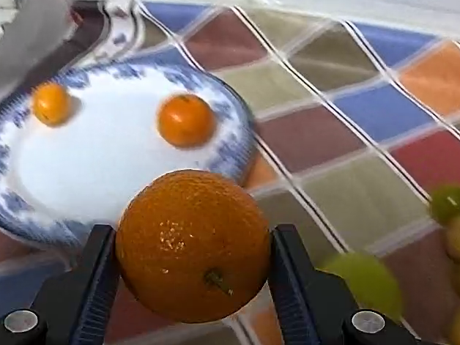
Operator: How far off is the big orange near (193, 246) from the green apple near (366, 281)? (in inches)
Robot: 4.9 in.
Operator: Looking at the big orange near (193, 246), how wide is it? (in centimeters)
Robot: 3.8 cm.
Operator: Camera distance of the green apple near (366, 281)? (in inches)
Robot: 7.3 in.
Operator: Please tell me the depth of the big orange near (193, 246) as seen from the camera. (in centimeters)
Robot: 10.1 cm.
